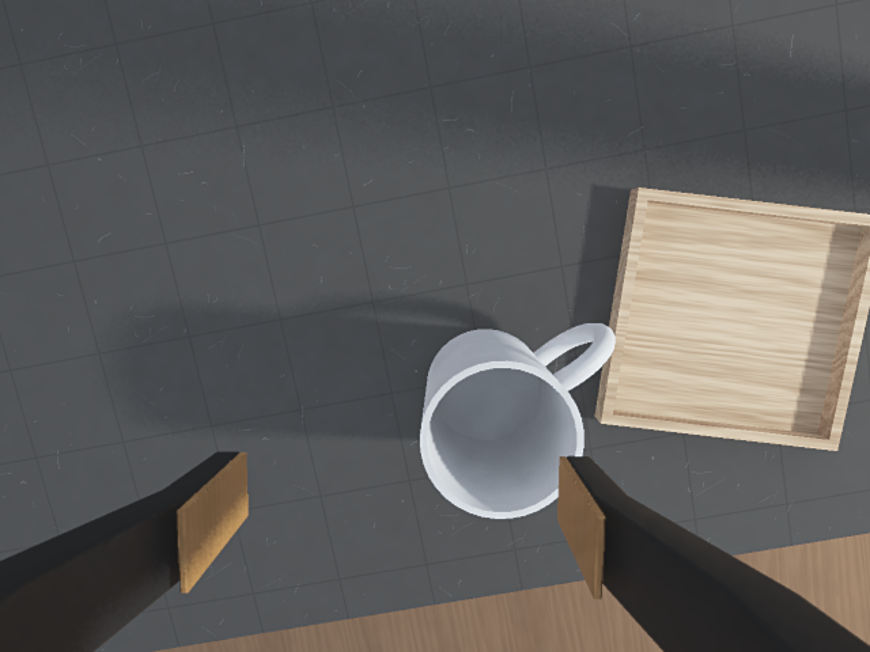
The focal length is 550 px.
Determine how far the end effector tips are from the spot at (457, 451). Reply in plain English.
=> roughly 15.3cm
If the end effector should aim straight at the tray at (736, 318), what in-plane move is needed? Reply in plain English.
=> Move 18.5cm right and 3.0cm up.
Relative move from jaws to the spot at (555, 132)? Reply in plain English.
=> The spot at (555, 132) is 7.6cm right, 13.8cm up and 18.0cm forward.
Is the target, the mug, left or right of where the fingers are? Reply in plain English.
=> Right, I think.
teleop check: sideways distance from claw to the spot at (224, 408)? Reply in plain English.
=> About 12.3cm left, I think.
how far forward along the tool axis is the mug relative to the finger tips
Reply in plain English.
=> Approx. 18.0cm.
